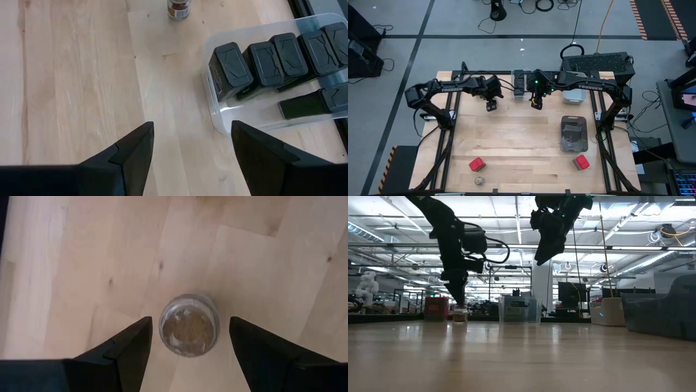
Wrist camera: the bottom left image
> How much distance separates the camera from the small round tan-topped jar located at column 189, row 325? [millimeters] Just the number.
113
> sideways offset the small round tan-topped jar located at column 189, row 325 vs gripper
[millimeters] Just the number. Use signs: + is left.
1
